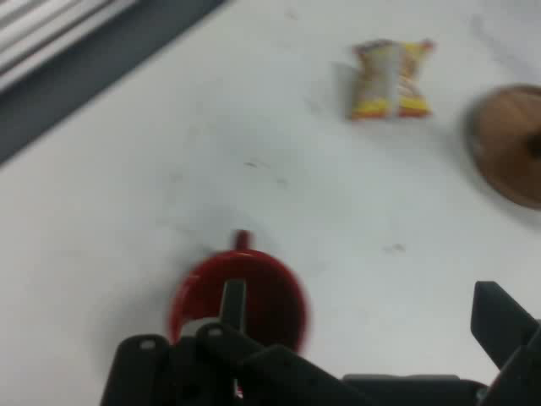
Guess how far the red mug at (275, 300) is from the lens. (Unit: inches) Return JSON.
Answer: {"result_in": 16.9}
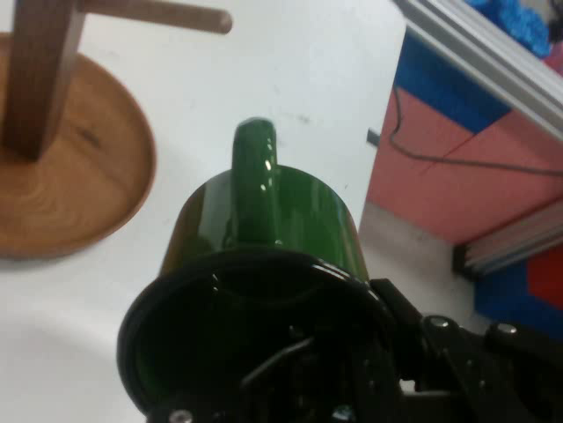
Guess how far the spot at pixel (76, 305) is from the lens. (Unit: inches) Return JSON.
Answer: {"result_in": 11.8}
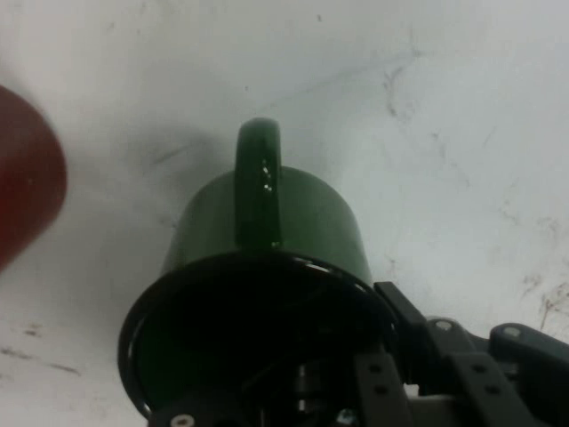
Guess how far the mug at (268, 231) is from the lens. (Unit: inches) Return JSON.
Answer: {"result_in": 5.1}
